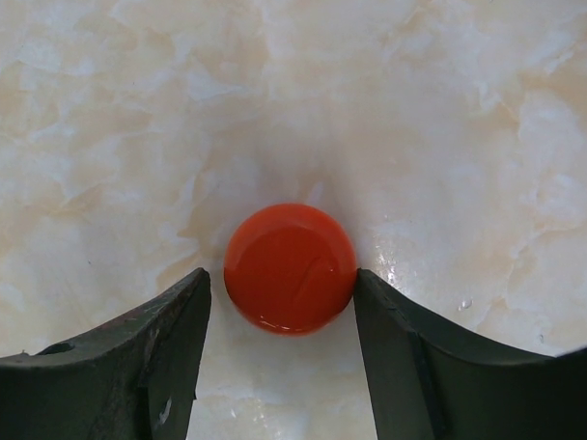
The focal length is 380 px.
**Question:** In this picture, how far from the camera is the point at 239,266?
**Answer:** about 132 millimeters

**Question:** distance camera the point at 222,158
**Answer:** about 152 millimeters

**Question:** Which is the more distant of the point at 118,175 and the point at 298,298?
**Answer:** the point at 118,175

**Question:** The point at 298,298 is how far from the point at 551,55?
**Answer:** about 138 millimeters

**Question:** Quick one: depth of the point at 332,53?
**Answer:** about 151 millimeters

**Question:** How far from the camera would you say the point at 551,55 is?
**Answer:** about 148 millimeters

**Question:** Range to the point at 338,386?
**Answer:** about 152 millimeters

